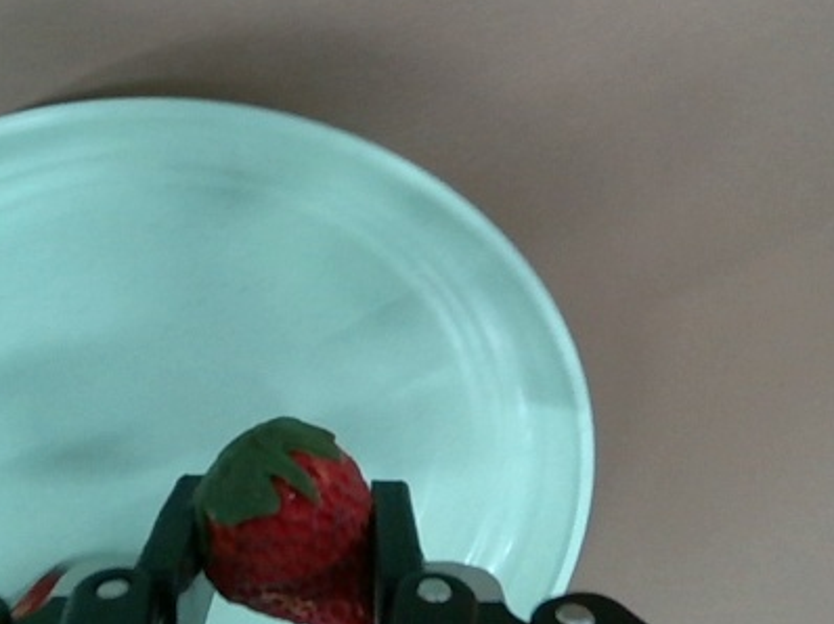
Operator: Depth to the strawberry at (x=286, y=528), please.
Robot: 13 centimeters.
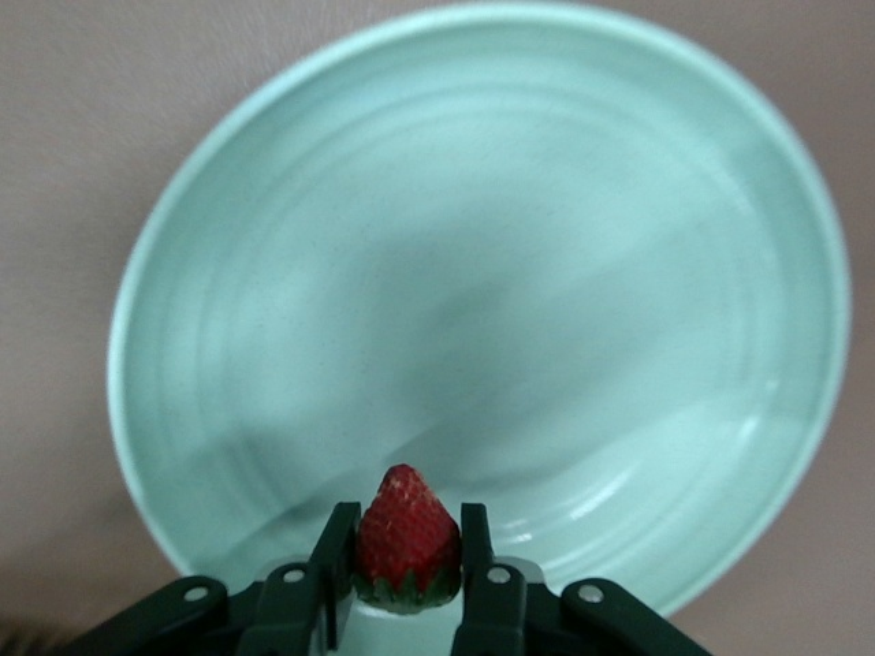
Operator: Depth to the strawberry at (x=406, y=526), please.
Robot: 14 centimeters.
